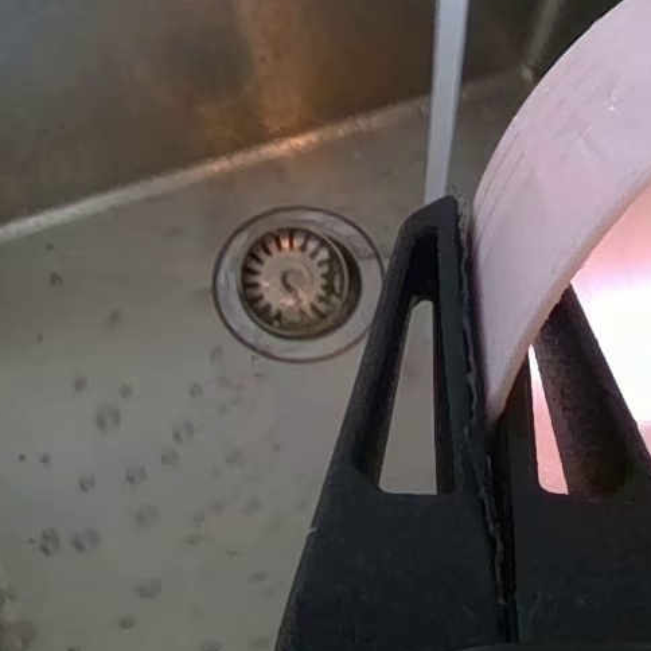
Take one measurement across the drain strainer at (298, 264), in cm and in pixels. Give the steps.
Real span ≈ 10.4 cm
Edges: (279, 357), (311, 209)
Span in the image = √((311 − 279)² + (357 − 209)²) = 151 px
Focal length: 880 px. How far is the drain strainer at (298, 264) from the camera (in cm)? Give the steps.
Distance from the camera = focal length × real span ÷ span in the image = 880 × 10.4 ÷ 151 = 60.6 cm
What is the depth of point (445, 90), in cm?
62.7
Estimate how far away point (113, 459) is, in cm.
53.3
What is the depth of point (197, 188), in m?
0.591
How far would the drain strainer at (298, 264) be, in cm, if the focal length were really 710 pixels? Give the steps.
Distance from the camera = focal length × real span ÷ span in the image = 710 × 10.4 ÷ 151 = 48.9 cm
